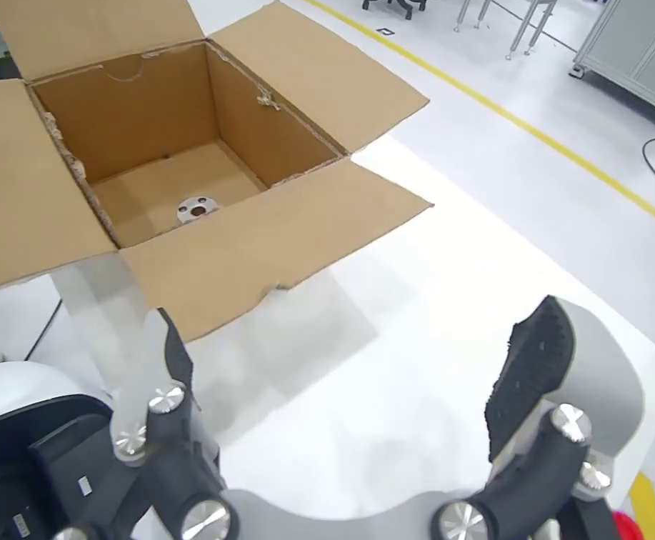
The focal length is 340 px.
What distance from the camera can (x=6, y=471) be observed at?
0.586 meters

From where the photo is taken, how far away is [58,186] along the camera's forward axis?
0.980 feet

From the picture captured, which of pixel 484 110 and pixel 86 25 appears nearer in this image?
pixel 86 25

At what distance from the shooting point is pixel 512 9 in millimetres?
3570

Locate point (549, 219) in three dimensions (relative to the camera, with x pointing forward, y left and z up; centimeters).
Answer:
(160.5, -106.3, 24.3)

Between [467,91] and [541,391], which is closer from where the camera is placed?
[541,391]

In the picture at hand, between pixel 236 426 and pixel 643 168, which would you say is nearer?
pixel 236 426

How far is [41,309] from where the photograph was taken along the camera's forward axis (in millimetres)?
1108

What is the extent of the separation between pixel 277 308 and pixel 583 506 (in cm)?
39.3

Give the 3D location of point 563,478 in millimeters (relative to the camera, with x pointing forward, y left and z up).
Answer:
(59, -45, -40)

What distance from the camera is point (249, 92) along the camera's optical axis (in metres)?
0.458

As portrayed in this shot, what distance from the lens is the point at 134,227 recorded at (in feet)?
1.581

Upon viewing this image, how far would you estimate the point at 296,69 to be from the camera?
434 mm

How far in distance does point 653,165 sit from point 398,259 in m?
2.656

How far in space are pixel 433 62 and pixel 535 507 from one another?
296.9 cm

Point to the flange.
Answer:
(195, 210)

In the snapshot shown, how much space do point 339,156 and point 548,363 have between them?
330mm

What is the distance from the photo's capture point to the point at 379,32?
2.676 metres
